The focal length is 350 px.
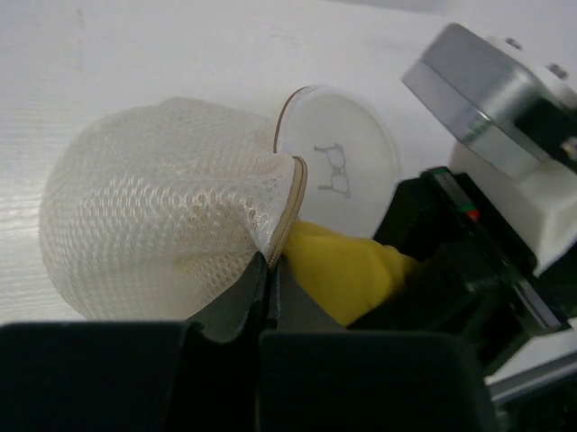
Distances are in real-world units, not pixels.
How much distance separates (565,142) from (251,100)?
265 mm

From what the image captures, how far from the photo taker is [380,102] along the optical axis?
0.375 metres

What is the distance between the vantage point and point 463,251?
0.123 meters

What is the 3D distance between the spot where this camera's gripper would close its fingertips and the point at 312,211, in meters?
0.180

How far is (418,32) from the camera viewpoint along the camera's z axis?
408mm

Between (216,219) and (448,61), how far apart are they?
0.329 feet

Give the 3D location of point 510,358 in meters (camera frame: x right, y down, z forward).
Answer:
(0.095, 0.060, 0.149)

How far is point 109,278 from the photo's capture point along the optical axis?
0.557ft

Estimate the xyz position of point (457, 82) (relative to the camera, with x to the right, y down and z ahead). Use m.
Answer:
(0.050, -0.040, 0.102)

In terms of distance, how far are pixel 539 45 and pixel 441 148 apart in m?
0.264

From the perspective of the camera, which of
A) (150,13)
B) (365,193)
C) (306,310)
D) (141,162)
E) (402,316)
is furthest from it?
(365,193)

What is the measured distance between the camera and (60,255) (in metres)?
0.170

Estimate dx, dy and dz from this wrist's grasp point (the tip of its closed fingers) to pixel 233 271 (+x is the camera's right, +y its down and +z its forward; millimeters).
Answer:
(-18, 6, 5)

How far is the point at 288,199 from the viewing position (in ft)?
0.480

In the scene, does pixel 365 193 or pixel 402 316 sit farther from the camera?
pixel 365 193

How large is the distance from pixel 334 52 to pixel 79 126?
247 mm

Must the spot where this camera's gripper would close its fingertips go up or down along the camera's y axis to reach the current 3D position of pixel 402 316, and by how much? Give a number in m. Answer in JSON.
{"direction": "down", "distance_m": 0.023}

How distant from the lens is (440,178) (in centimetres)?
14.8

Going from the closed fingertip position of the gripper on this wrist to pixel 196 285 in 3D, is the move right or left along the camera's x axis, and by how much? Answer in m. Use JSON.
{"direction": "left", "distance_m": 0.036}

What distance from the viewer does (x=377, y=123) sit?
0.370 m

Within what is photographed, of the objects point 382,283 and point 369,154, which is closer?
point 382,283

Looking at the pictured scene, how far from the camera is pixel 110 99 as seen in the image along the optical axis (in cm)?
27.3

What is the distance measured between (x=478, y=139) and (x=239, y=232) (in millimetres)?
92

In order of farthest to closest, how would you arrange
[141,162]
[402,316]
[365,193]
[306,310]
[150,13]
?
[365,193]
[150,13]
[141,162]
[402,316]
[306,310]

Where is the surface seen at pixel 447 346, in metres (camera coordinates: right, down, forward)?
(0.015, 0.012, 0.033)

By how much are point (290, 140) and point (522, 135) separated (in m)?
0.246

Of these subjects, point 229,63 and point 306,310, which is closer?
point 306,310
